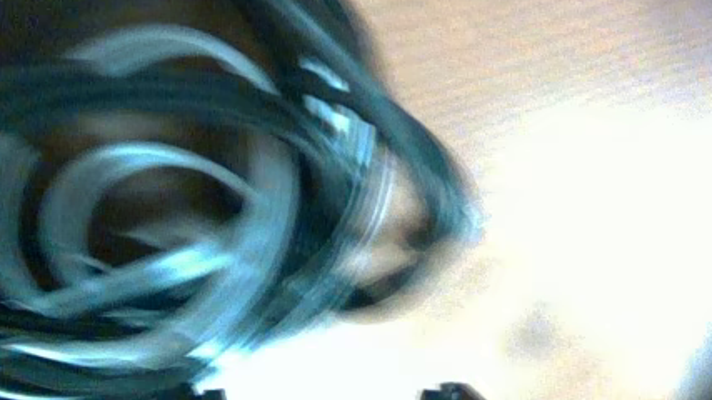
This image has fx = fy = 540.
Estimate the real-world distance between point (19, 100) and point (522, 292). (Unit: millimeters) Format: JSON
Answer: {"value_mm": 183}
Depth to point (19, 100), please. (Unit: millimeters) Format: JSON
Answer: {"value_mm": 87}
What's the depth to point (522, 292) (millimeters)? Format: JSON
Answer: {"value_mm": 214}
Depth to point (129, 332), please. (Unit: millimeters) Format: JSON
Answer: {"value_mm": 106}
